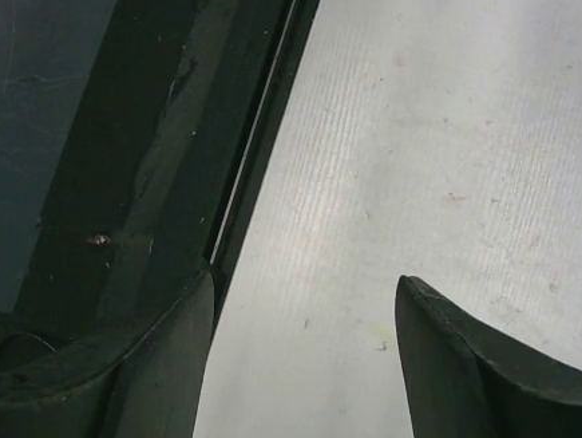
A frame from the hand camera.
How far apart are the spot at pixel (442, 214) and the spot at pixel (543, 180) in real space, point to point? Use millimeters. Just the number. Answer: 65
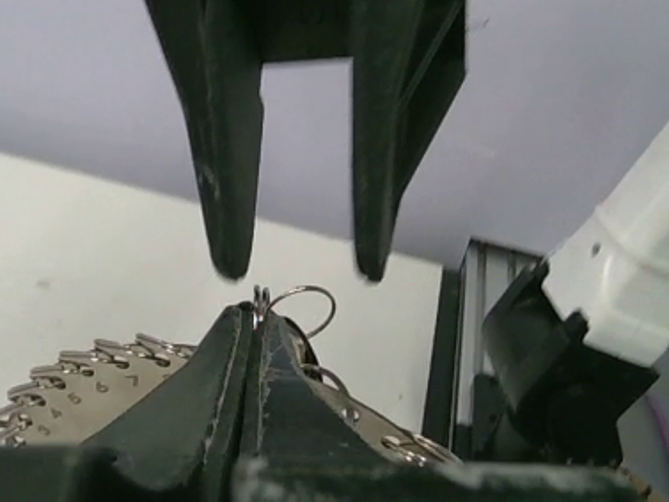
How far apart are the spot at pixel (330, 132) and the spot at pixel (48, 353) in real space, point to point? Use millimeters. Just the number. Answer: 347
